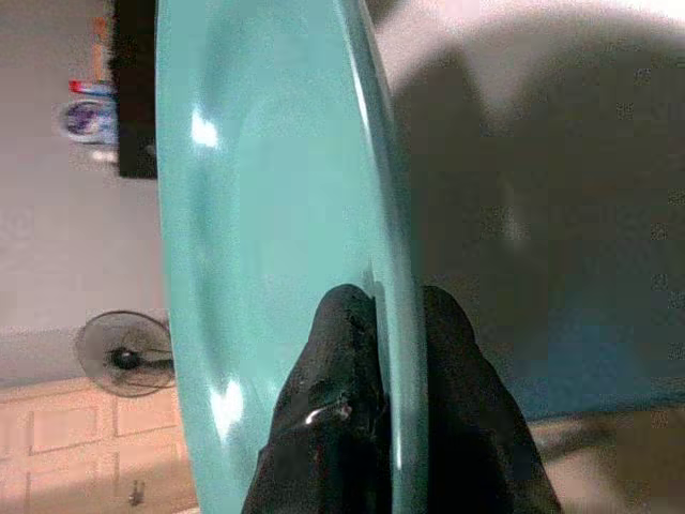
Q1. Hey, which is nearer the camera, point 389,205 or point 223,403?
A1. Point 389,205, by the look of it.

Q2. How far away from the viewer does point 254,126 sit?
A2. 14.9 cm, roughly.

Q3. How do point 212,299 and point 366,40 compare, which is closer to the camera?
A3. Point 366,40, I think.

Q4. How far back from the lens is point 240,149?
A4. About 16.4 cm from the camera.

